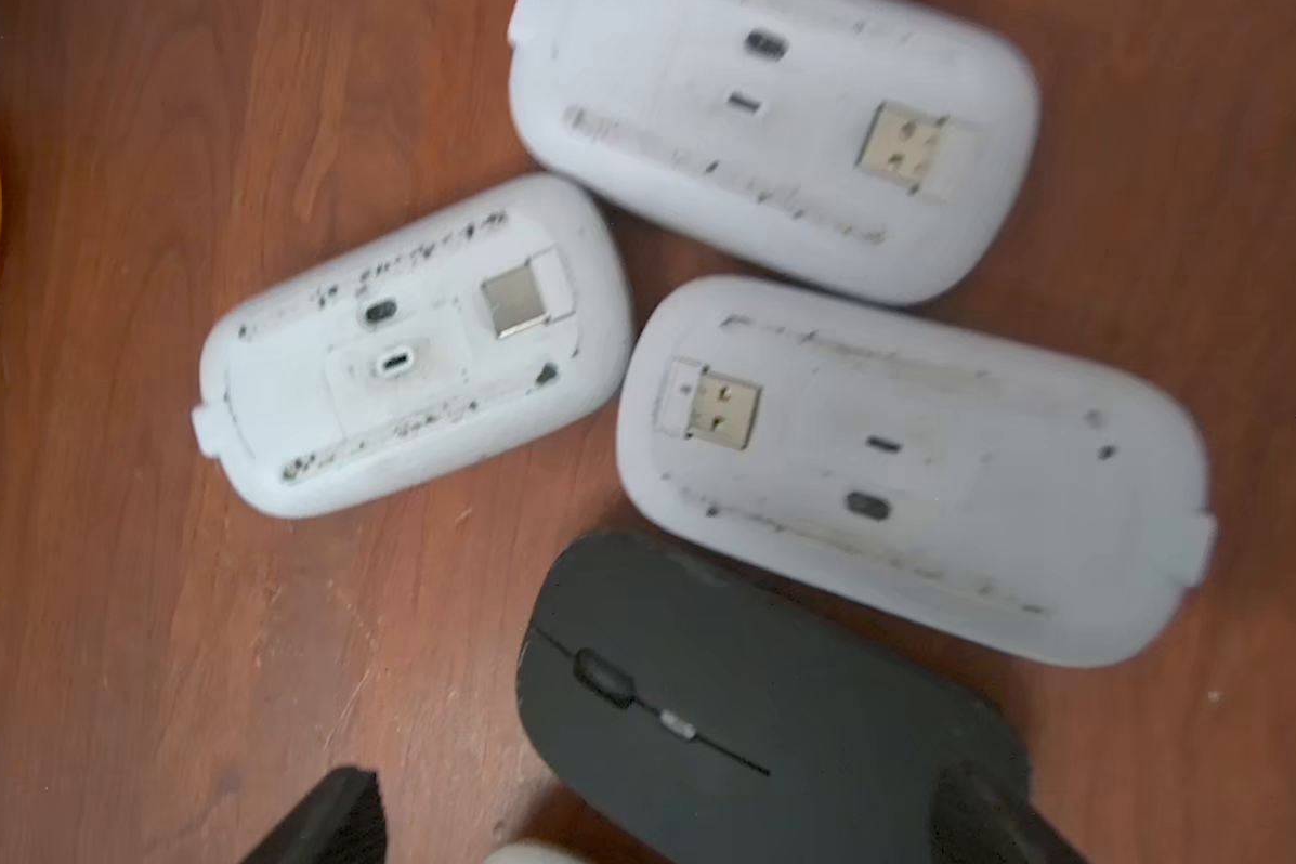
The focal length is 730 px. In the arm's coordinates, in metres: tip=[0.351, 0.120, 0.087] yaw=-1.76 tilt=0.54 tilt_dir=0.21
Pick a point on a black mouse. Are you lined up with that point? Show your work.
Black mouse: pixel (740, 744)
Going straight down, the gripper lands at: (737, 650)
Error right in the picture ~ 0.000 m
Error up in the picture ~ -0.018 m
Picture right, in the arm's axes = (cos(yaw), sin(yaw)) = (cos(-1.76), sin(-1.76)) = (-0.188, -0.982)
Picture up, in the arm's axes = (-sin(yaw), cos(yaw)) = (0.982, -0.188)
Move = error right * picture right + error up * picture up = 0.000 * (-0.188, -0.982) + (-0.018) * (0.982, -0.188) = (-0.018, 0.003) m
Target = tip + move = (0.351, 0.120) + (-0.018, 0.003) = (0.333, 0.123) m
Distance to move = sqrt((-0.018)**2 + 0.003**2) = 0.018 m
Lined up (within 0.02 m)? 0.018 < 0.02, so yes
